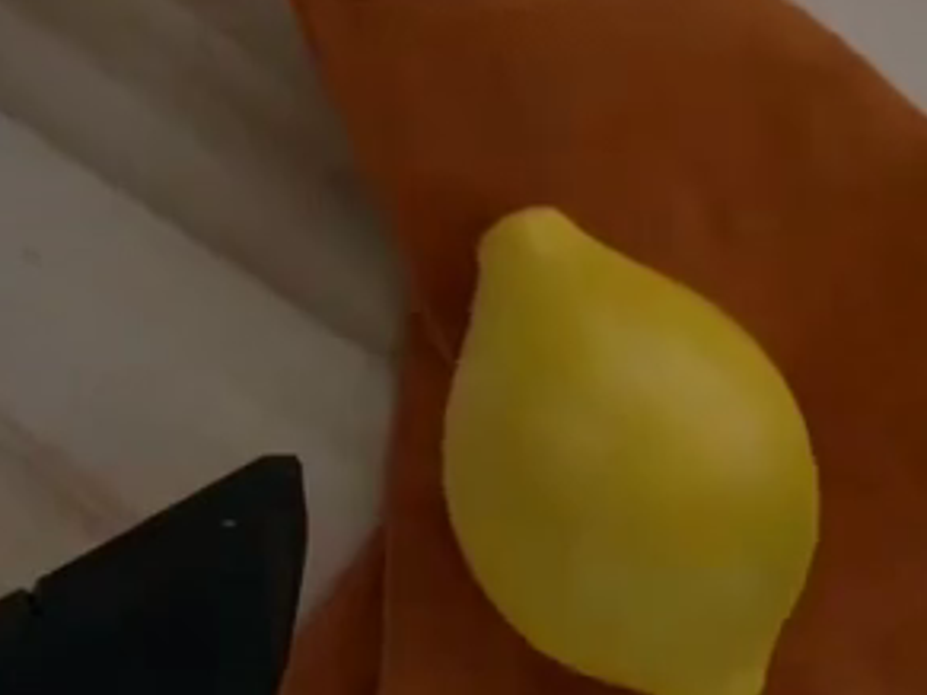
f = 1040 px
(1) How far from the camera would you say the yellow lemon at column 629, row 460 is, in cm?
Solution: I'd say 11.1 cm.
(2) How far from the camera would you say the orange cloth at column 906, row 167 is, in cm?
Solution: I'd say 13.7 cm.
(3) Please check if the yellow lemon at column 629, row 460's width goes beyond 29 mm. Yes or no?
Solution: yes
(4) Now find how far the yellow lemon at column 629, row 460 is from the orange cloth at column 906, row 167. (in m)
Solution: I'd say 0.059 m.
